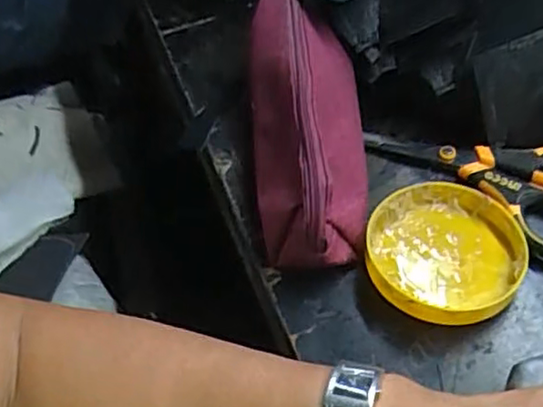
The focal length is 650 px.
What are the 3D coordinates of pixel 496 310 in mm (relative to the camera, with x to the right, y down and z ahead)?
(124, 59, 350)

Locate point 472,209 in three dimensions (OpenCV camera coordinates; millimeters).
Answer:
(127, 4, 401)

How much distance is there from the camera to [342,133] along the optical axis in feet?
1.357

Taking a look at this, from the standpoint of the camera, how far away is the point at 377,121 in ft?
1.517

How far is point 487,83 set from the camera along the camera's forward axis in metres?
0.398

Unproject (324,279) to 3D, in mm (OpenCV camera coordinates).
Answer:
(33, 47, 395)

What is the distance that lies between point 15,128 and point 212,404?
27.29 inches

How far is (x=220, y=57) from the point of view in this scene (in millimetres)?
537

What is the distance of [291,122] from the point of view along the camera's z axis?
392 millimetres

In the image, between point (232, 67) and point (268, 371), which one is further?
point (232, 67)

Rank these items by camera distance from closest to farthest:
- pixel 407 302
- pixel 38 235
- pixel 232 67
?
1. pixel 407 302
2. pixel 232 67
3. pixel 38 235

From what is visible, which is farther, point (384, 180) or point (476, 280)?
point (384, 180)

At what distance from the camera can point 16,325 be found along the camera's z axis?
32.7 centimetres

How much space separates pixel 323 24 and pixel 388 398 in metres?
0.280

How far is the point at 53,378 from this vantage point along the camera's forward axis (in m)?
0.313

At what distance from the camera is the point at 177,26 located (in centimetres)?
59.9

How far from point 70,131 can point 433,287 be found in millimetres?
651

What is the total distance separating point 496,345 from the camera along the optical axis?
1.167ft

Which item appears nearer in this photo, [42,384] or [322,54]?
[42,384]

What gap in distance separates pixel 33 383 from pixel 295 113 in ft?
0.674

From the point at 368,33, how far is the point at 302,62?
0.066m

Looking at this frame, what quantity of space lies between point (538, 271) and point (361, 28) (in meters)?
0.202

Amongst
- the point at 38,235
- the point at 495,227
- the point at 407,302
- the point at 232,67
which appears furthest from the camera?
the point at 38,235
